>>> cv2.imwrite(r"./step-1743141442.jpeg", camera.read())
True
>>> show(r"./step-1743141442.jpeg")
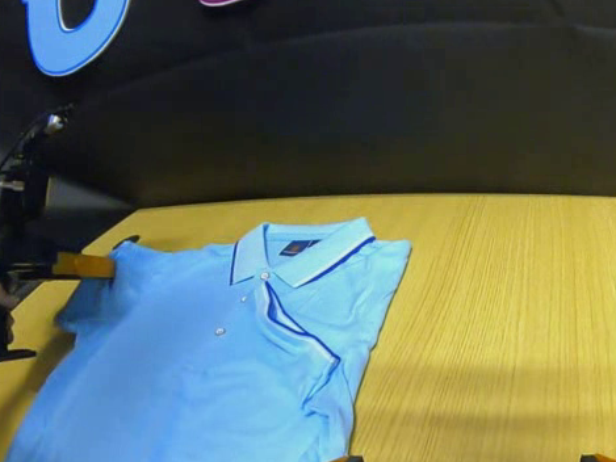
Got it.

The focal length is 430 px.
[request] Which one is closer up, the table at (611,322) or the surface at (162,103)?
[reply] The closer one is the table at (611,322).
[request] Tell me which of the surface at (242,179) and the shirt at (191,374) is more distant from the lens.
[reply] the surface at (242,179)
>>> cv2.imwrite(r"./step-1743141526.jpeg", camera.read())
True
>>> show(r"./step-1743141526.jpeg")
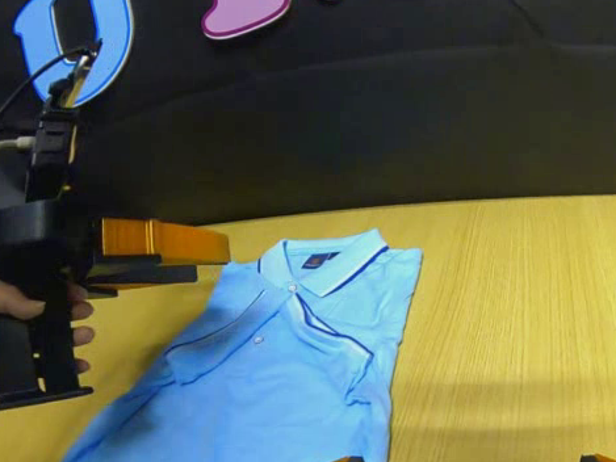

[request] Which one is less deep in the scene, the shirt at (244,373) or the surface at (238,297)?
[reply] The closer one is the shirt at (244,373).
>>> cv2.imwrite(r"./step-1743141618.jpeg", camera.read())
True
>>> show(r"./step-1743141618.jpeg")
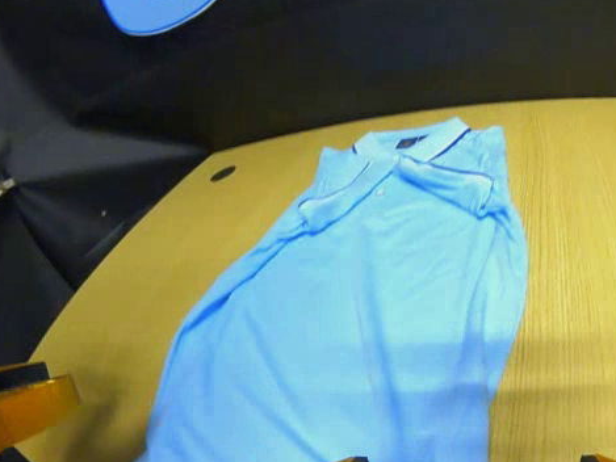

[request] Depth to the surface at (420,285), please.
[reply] The camera is 31.8 cm from the surface at (420,285).
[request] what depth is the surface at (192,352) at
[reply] Approximately 36.4 cm.
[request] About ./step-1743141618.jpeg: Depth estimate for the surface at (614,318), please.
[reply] The depth is 21.4 cm.
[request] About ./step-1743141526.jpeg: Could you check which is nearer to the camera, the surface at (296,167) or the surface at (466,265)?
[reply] The surface at (466,265) sits closer.
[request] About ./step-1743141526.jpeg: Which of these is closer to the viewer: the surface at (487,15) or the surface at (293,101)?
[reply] The surface at (487,15) is closer.
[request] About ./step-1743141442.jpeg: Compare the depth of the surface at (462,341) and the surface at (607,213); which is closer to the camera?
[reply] I'd say the surface at (462,341).
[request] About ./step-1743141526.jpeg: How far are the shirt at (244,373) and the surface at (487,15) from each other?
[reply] Roughly 45.6 cm in a straight line.
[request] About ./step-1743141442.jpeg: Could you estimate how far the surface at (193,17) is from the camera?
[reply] Roughly 44.0 cm from the viewpoint.
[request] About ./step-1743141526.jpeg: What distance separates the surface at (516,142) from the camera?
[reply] Maybe 43.9 cm.
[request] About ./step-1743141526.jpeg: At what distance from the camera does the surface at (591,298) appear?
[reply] Estimated at 27.9 cm.
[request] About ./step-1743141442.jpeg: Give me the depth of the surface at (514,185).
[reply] That's 44.8 cm.
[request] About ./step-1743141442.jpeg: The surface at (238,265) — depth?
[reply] Looks like 47.2 cm.
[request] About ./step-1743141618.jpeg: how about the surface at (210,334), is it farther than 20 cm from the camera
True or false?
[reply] true
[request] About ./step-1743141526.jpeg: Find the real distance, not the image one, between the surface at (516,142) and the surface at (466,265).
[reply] Roughly 18.9 cm in a straight line.
